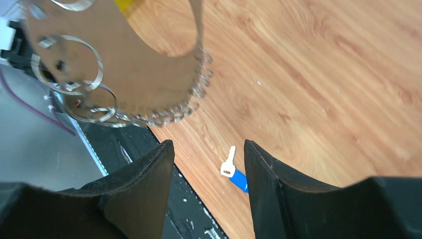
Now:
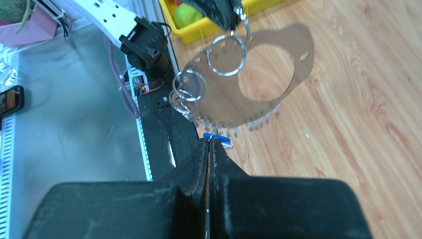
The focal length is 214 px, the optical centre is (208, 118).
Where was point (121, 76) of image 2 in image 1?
[46, 97]
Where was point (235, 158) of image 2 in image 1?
[194, 136]
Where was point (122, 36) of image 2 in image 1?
[2, 51]
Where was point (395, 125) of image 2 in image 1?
[343, 36]
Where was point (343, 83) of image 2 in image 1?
[278, 11]
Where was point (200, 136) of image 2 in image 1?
[151, 127]
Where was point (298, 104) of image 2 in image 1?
[239, 52]
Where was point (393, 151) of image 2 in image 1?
[349, 64]
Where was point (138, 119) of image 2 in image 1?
[81, 135]
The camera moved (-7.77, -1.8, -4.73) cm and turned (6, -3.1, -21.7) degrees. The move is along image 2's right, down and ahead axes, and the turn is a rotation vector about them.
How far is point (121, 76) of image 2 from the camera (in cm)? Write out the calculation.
Same point in image 1: (46, 97)
Lens distortion: small
Corrected for the turn = (46, 97) rotated by (-6, 3.1, 21.7) degrees = (80, 66)
Parallax in x = 80 - 121 = -41 px
Pixels from centre = 80 - 208 = -128 px
Depth = (focal length * move right - pixels from centre * move ahead) / parallax = (214 * (-7.77) - (-128) * (-4.73)) / (-41) = (-1662.78 - 605.44) / (-41) = -2268.22 / (-41) = 55.3 cm
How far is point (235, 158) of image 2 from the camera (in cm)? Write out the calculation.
Same point in image 1: (194, 136)
Lens distortion: small
Corrected for the turn = (194, 136) rotated by (-6, 3.1, 21.7) degrees = (195, 154)
Parallax in x = 195 - 235 = -40 px
Pixels from centre = 195 - 208 = -13 px
Depth = (focal length * move right - pixels from centre * move ahead) / parallax = (214 * (-7.77) - (-13) * (-4.73)) / (-40) = (-1662.78 - 61.49) / (-40) = -1724.27 / (-40) = 43.1 cm
